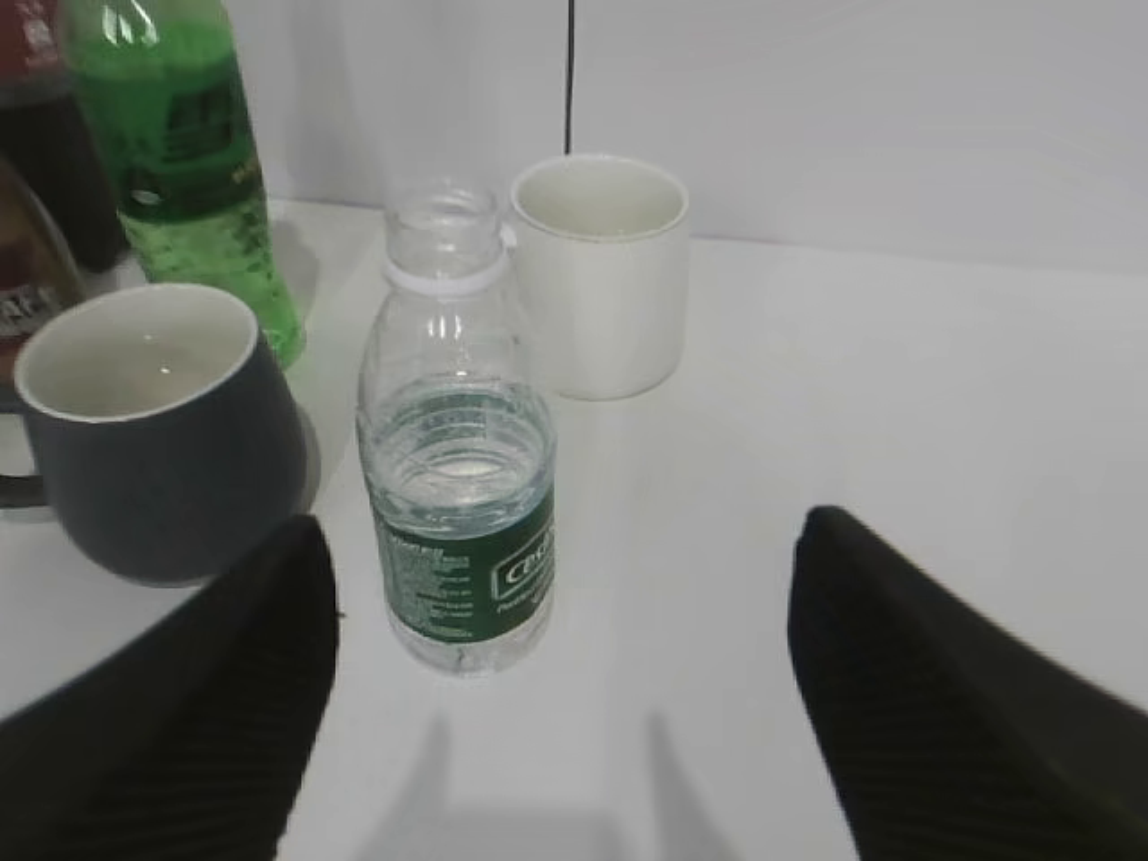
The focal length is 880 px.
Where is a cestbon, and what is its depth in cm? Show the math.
Pixel: (460, 470)
Edges: (358, 446), (548, 414)
Apparent size = sqrt((548 - 358)^2 + (446 - 414)^2) = 193 px
Actual size: about 5.2 cm
Distance from the camera = focal length * actual size / apparent size = 880 * 5.2 / 193 = 23.7 cm
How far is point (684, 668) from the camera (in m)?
0.30
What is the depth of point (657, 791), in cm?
26.6
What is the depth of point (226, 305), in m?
0.32
